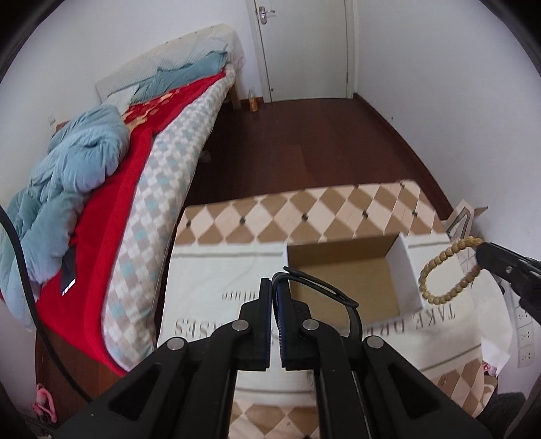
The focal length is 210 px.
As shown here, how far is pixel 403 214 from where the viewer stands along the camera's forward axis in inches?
14.47

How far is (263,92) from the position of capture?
5.677 feet

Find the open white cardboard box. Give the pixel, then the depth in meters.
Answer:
(351, 270), 0.319 meters

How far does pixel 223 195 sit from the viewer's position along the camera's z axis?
1103 millimetres

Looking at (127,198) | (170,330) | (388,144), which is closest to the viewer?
(170,330)

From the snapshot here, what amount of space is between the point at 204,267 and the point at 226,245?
5.9cm

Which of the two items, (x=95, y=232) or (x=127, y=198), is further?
(x=127, y=198)

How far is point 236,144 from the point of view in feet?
4.580

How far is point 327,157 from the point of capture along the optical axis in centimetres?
119.4

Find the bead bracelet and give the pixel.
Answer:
[446, 270]

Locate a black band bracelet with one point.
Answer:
(324, 290)

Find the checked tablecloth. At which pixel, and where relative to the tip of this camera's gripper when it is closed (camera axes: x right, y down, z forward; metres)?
(304, 212), offset (0.062, -0.068, 0.268)

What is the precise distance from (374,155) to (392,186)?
93.7 centimetres

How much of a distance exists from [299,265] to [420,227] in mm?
264

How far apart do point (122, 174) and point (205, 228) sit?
1.216 ft

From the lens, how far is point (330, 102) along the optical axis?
1720 millimetres

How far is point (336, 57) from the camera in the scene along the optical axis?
4.547 ft

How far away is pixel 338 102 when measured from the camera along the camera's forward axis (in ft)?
5.618

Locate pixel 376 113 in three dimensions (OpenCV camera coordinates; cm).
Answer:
(89.4, -100.1, 142.2)

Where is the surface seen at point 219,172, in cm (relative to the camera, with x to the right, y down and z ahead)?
(-33.1, -35.7, 123.0)

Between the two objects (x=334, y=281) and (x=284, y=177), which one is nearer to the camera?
(x=334, y=281)
